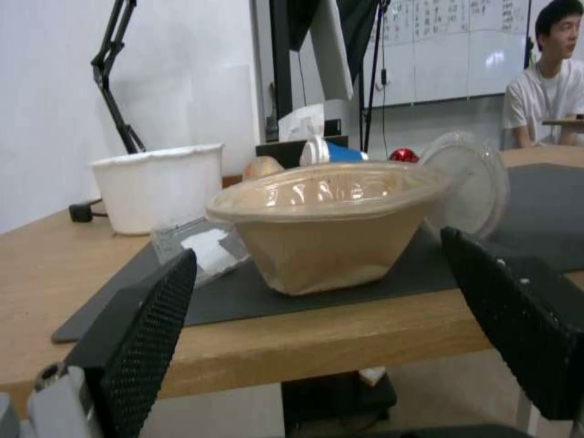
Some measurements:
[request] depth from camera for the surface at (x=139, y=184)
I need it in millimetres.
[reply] roughly 412 mm
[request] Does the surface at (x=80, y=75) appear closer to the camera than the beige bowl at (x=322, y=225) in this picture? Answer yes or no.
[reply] no
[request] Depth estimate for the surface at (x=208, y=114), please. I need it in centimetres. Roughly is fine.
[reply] roughly 73 cm
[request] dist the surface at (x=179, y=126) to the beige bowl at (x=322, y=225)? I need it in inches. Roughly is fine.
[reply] roughly 27 in
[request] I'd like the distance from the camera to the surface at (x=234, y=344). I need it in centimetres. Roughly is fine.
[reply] roughly 19 cm
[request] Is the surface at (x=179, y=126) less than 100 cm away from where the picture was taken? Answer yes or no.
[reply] yes
